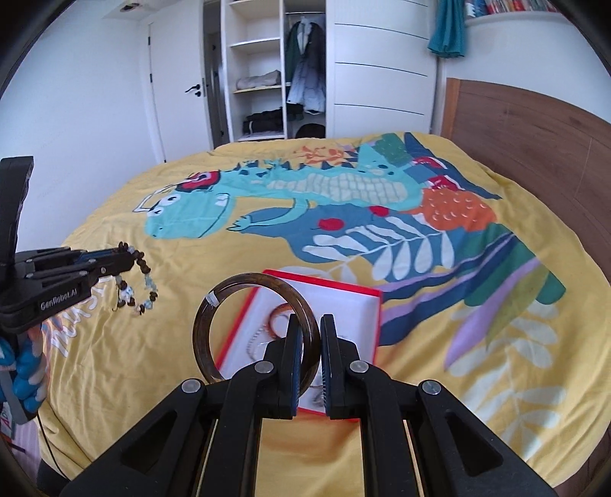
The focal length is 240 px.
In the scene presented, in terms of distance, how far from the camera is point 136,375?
0.28 metres

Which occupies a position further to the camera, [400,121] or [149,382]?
[400,121]

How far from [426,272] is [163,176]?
1.18 meters

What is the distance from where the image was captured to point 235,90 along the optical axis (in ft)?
4.23

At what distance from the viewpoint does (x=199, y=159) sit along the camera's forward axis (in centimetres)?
106.1

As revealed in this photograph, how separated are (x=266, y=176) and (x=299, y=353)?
2.644ft

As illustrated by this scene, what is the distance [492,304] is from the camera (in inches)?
12.81

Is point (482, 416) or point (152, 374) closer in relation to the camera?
point (482, 416)

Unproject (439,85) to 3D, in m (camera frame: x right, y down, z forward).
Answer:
(0.880, -1.201, 1.098)

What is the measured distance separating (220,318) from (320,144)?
40.02 inches

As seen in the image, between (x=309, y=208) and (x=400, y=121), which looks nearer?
(x=309, y=208)

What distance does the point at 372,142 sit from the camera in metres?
1.01

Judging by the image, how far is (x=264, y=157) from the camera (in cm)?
96.6

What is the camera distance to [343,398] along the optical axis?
6.7 centimetres

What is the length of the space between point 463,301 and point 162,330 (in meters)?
0.56

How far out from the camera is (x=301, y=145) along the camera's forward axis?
1115 millimetres

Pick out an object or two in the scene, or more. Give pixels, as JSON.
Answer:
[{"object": "dark bangle", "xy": [254, 329]}]

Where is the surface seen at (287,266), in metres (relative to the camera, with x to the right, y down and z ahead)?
(-0.045, 0.011, 0.461)
